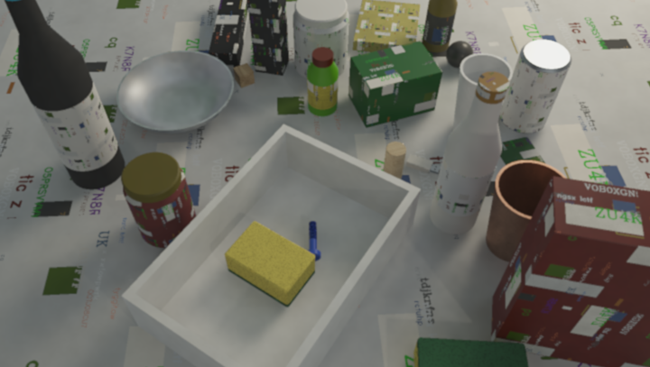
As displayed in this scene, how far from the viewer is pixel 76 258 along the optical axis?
730 mm

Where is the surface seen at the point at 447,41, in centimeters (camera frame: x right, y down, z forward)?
(19.9, -23.2, 96.9)

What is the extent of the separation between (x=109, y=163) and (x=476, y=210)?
480 millimetres

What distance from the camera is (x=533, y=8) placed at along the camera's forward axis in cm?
105.7

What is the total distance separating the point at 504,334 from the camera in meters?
0.638

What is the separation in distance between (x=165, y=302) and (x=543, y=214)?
427 millimetres

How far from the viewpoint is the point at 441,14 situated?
36.39 inches

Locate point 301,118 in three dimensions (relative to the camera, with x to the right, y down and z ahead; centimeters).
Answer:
(-3.6, -9.8, 88.5)

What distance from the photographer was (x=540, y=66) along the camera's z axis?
775 mm

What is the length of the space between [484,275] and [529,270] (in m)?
0.175

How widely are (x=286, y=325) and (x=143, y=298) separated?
0.164 m

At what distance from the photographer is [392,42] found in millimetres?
965

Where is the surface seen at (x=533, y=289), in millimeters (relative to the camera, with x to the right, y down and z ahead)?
(195, 99, 558)

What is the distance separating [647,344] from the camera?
23.37 inches

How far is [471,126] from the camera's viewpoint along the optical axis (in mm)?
632

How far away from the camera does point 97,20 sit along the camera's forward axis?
1.035 m
